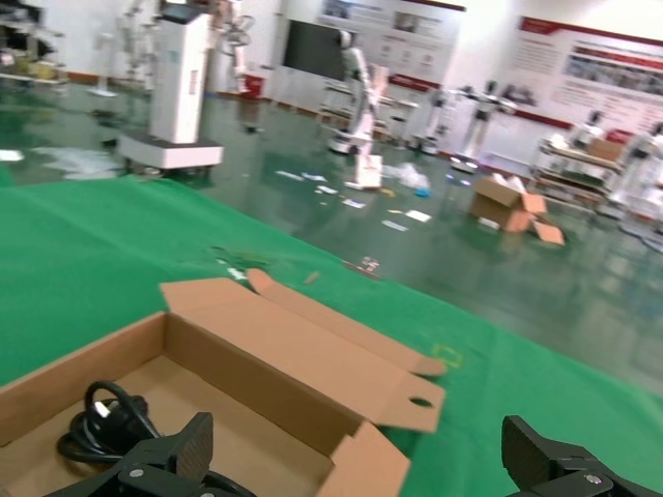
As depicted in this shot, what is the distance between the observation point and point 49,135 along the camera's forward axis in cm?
303.4

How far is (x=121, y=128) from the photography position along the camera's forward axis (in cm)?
369.9

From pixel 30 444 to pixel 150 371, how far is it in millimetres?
110

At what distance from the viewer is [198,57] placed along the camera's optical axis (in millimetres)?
2566

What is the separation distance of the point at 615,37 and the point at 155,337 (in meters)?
6.100

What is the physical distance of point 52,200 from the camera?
2.171ft

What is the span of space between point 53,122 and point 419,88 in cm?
428.7

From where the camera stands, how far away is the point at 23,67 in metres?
4.394

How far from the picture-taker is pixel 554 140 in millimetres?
4939

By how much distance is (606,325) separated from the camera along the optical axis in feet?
8.553

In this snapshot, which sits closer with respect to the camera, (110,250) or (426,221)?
(110,250)

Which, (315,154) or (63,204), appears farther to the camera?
(315,154)

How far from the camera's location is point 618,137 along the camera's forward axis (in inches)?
191.36

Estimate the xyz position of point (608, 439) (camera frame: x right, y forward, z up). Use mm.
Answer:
(323, 471, -221)

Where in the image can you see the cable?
(105, 419)

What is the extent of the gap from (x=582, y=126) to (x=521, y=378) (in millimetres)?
5403

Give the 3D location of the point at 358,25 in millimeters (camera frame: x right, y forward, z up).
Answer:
(350, 5594, 3137)

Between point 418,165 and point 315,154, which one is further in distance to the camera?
point 418,165
